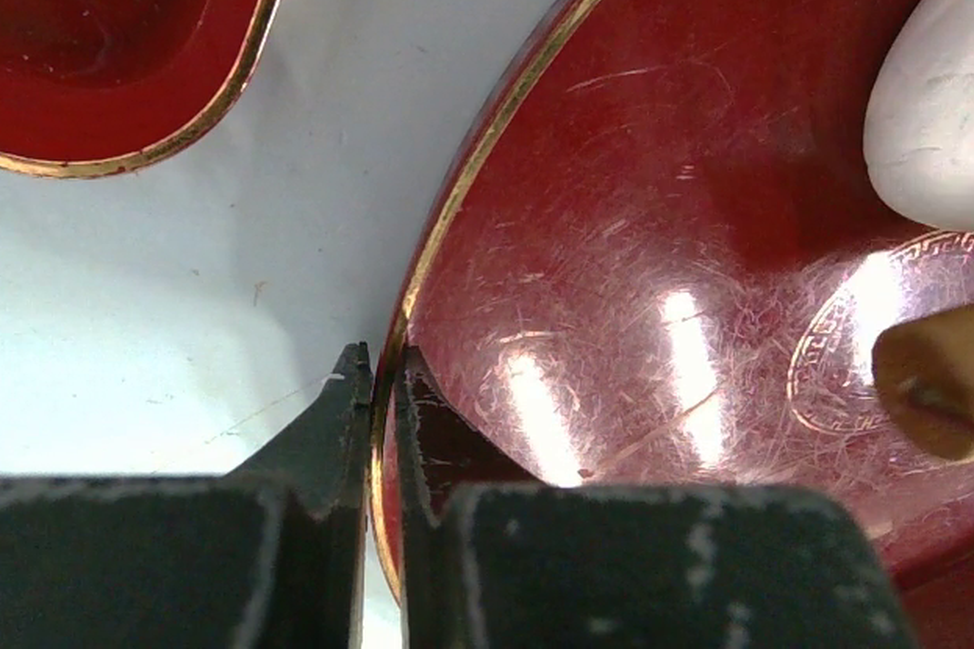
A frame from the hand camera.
Q: Someone sees this photo reflected in a mirror. Which half, right or left, should they look at to find the rolling pin?
A: left
Q: Which way, right or left, would I slide the gripper in a photo edit to move it away from the rolling pin?
A: left
